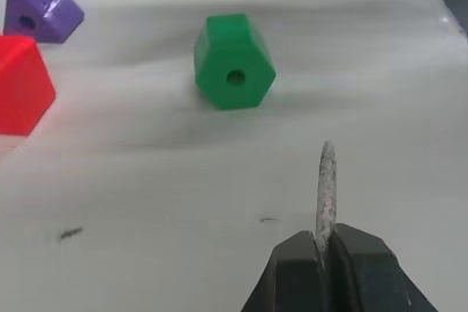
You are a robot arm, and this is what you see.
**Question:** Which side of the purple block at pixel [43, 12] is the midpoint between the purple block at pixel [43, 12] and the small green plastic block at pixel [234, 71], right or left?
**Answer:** right

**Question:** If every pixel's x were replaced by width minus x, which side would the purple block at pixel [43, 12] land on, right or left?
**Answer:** right

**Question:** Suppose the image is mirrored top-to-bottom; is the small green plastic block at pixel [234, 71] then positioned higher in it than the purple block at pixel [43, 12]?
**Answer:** yes

